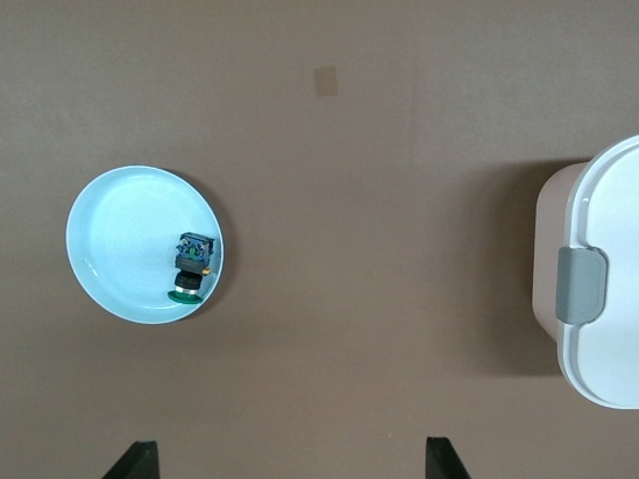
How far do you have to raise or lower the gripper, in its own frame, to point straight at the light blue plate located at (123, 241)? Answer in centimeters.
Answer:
7.1cm up
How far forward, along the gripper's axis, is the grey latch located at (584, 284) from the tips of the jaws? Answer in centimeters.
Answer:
20.4cm
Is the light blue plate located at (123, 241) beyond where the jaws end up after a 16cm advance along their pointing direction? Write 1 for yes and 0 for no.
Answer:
1
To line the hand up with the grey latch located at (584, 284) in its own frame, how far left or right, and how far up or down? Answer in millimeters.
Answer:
222mm to the right / 38mm up
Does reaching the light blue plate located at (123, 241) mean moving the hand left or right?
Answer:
left
